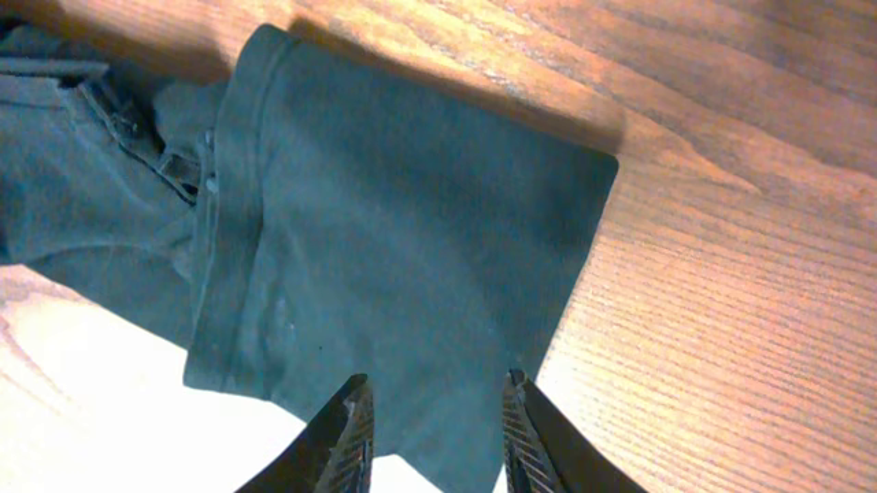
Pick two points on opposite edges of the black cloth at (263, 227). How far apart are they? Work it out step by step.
Real size ≈ 18.1 cm
Edge pixels: (202, 388), (330, 54)
Size in the image = √((330 - 202)² + (388 - 54)²) = 358 px
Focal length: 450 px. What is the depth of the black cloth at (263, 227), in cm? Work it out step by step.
Depth = focal length × real size / size in the image = 450 × 18.1 / 358 = 22.8 cm
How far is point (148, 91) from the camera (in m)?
0.208
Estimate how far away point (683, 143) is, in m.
0.193
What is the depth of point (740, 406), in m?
0.199
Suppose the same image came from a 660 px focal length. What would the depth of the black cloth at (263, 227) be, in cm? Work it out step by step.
Depth = focal length × real size / size in the image = 660 × 18.1 / 358 = 33.4 cm
